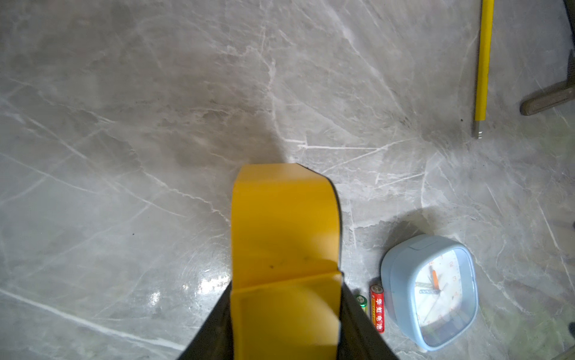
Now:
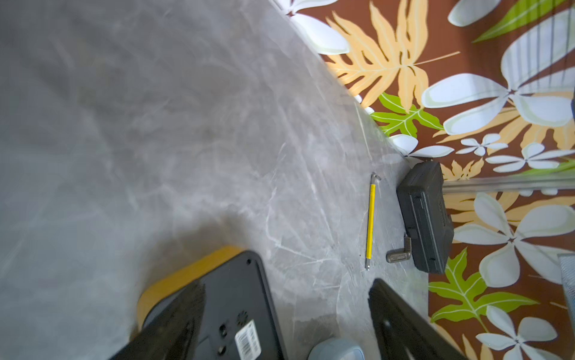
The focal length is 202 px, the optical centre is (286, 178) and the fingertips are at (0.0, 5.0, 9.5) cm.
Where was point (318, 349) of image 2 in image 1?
[394, 253]
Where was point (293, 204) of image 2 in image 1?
[314, 77]
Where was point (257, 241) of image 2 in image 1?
[267, 149]
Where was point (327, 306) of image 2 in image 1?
[404, 202]
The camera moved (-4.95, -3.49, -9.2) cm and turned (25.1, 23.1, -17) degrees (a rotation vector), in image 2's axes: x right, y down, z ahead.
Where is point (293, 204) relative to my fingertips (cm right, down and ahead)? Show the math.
In image 1: (314, 77)
Lens distortion: small
With the camera's turn undone = (314, 77) rotated by (-25.1, -23.1, 17) degrees = (246, 172)
Disparity in x = 246 − 293 = -47 px
Pixels from centre = 246 − 286 = -40 px
Depth = (focal length × move right − pixels from centre × move ahead) ÷ disparity = (202 × (-4.95) − (-40) × (-9.2)) ÷ (-47) = (-999.9 − 368) ÷ (-47) = -1367.9 ÷ (-47) = 29.1 cm
Right of the camera ≈ 1.1 cm
Down from the camera ≈ 3.5 cm
Offset = (right, down, depth) − fingertips = (1.1, 3.5, 29.1) − (0.0, 5.0, 9.5) = (1.1, -1.5, 19.6) cm
Would the fingertips close on that exact spot? no
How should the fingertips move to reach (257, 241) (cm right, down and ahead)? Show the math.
In image 1: (267, 149)
Lens distortion: small
With the camera's turn undone = (267, 149) rotated by (-25.1, -23.1, 17) degrees = (171, 222)
Disparity in x = 171 − 257 = -86 px
Pixels from centre = 171 − 286 = -115 px
Depth = (focal length × move right − pixels from centre × move ahead) ÷ disparity = (202 × (-4.95) − (-115) × (-9.2)) ÷ (-86) = (-999.9 − 1058) ÷ (-86) = -2057.9 ÷ (-86) = 23.9 cm
Right of the camera ≈ -3.5 cm
Down from the camera ≈ 7.0 cm
Offset = (right, down, depth) − fingertips = (-3.5, 7.0, 23.9) − (0.0, 5.0, 9.5) = (-3.5, 2.0, 14.4) cm
Would the fingertips close on that exact spot? no
